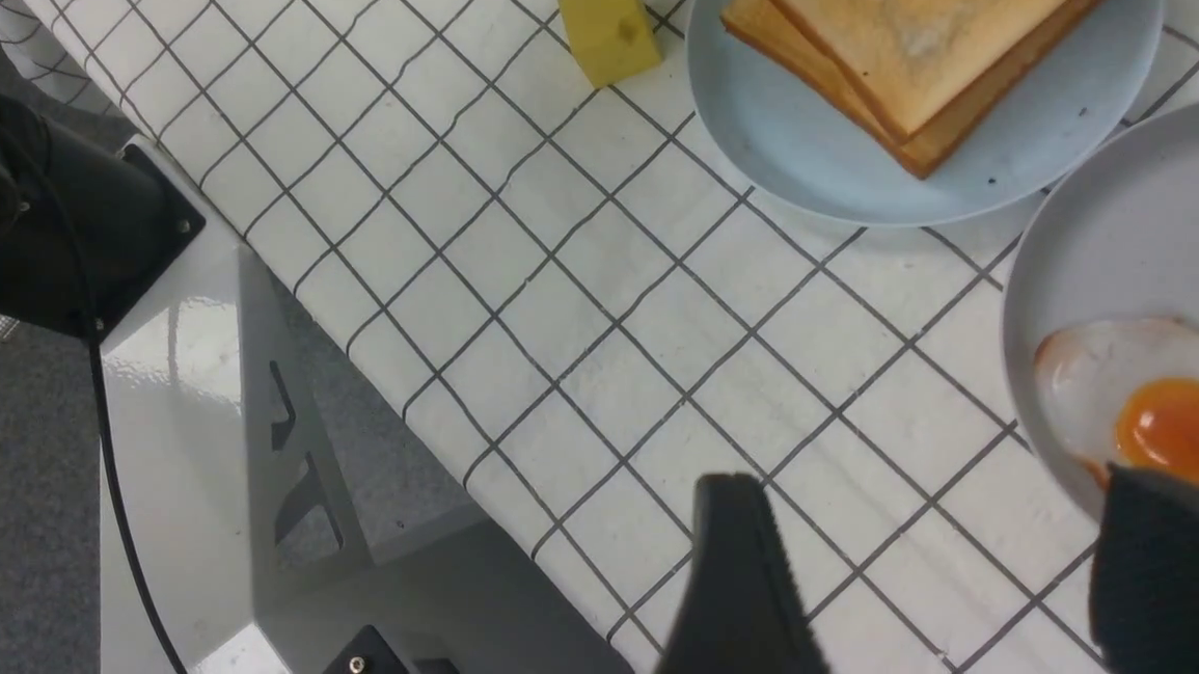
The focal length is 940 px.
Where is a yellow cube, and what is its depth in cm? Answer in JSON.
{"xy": [605, 18], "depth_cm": 43.2}
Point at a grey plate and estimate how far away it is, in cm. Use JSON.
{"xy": [1109, 249], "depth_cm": 36.1}
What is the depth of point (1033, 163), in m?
0.38
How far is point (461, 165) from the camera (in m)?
0.48
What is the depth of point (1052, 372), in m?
0.35
